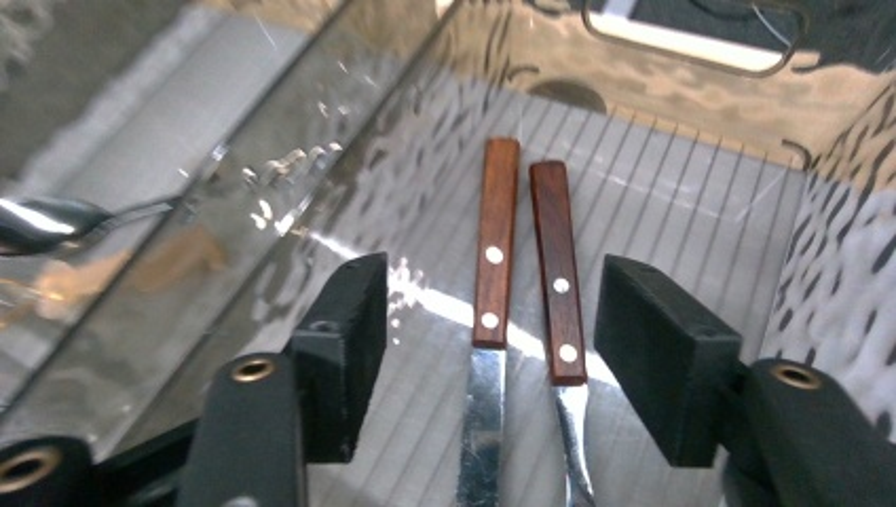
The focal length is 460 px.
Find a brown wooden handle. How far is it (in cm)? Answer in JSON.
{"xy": [565, 347], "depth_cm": 17.0}
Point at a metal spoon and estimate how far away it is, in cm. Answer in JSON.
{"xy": [47, 224], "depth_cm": 21.5}
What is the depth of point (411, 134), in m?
0.172
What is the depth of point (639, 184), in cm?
20.9
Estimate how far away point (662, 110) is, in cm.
22.2
